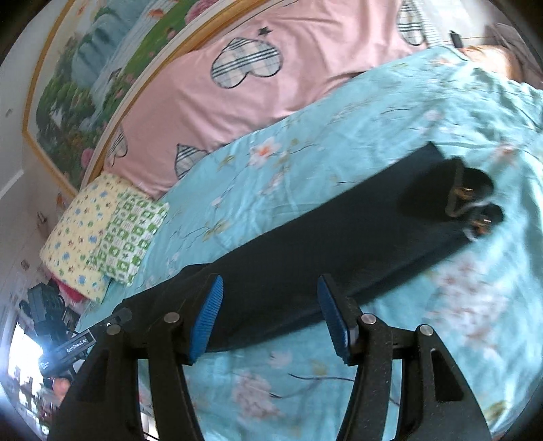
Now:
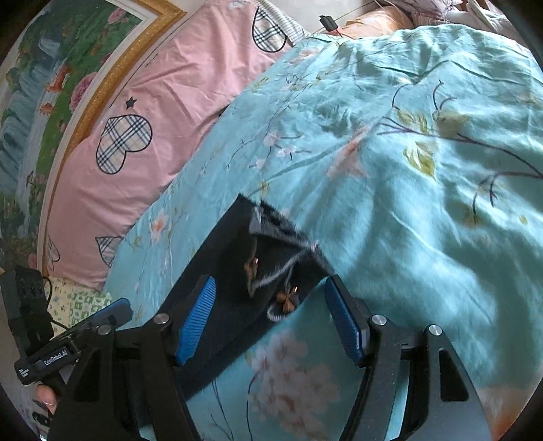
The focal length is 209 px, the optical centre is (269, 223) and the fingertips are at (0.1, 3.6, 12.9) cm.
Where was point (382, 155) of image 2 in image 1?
[527, 164]
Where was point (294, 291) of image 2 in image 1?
[486, 222]
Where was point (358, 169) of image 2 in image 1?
[515, 165]
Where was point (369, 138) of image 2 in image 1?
[520, 150]
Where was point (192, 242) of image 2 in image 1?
[332, 169]
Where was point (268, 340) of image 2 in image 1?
[456, 259]
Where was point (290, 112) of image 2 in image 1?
[449, 103]
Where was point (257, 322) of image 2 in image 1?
[454, 238]
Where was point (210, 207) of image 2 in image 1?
[358, 146]
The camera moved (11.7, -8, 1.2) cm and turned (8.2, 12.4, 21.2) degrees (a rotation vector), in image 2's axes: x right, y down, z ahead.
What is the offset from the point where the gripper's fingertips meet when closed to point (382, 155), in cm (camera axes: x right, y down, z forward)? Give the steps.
Same point in image 1: (527, 164)
Lens distortion: too large to triangulate
Depth ≈ 11.4 cm
Right of the camera ≈ 7.2 cm
Down from the camera ≈ -4.3 cm
From the fingertips = (right, down, depth) − fingertips = (7.2, -4.3, 11.4) − (0.1, 3.6, 12.9) = (7.1, -7.9, -1.5) cm
Between the fingers? no
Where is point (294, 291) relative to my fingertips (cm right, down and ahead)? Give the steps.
Same point in image 1: (486, 222)
Lens distortion: too large to triangulate
Depth ≈ 11.0 cm
Right of the camera = (x − centre x) × depth / focal length = (294 − 269) × 11.0 / 209 = 1.3 cm
Down from the camera = (y − centre y) × depth / focal length = (291 − 223) × 11.0 / 209 = 3.6 cm
From the fingertips = (right, down, depth) − fingertips = (1.3, 3.6, 11.0) − (0.1, 3.6, 12.9) = (1.2, 0.0, -1.9) cm
Between the fingers? yes
